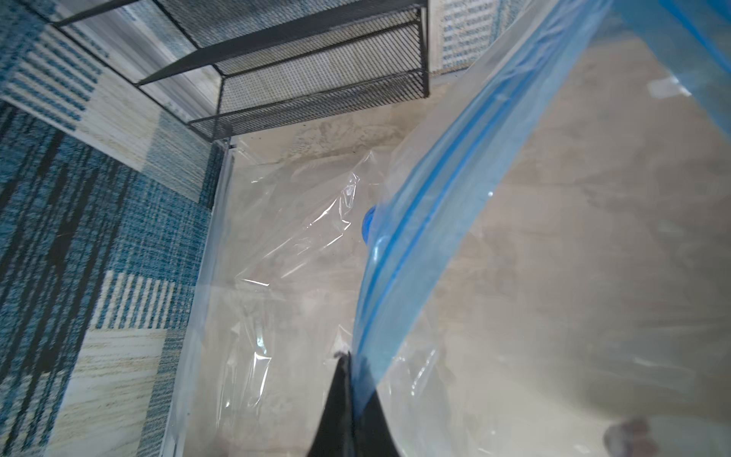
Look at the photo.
Between the point at (x=278, y=404) and the point at (x=225, y=87), the greater distance from the camera belongs to the point at (x=225, y=87).
Between the point at (x=622, y=106) and the point at (x=601, y=356), the greater distance from the camera belongs to the point at (x=622, y=106).
Between the point at (x=62, y=123) and the point at (x=300, y=77), the greater distance from the camera belongs to the point at (x=300, y=77).
The point at (x=256, y=379) sits 34cm from the camera.
The vector from the point at (x=601, y=356) to the point at (x=62, y=123) has a length of 63cm.
